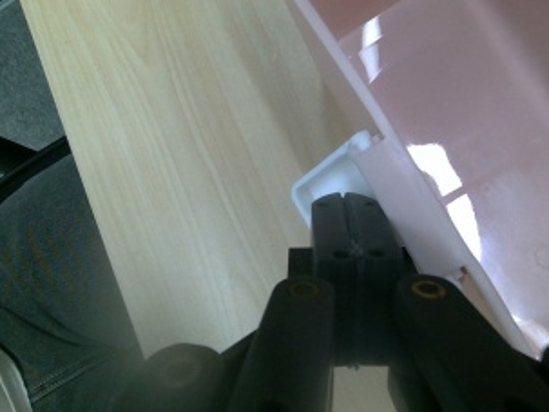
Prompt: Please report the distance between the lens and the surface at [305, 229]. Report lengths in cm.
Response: ~21.8cm

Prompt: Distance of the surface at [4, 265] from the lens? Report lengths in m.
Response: ~0.349m

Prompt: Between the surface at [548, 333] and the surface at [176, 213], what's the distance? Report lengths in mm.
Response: ~209mm

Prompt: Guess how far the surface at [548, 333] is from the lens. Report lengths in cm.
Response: ~18.0cm

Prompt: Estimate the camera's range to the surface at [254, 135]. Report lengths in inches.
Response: ~9.1in

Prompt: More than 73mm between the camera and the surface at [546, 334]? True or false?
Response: true

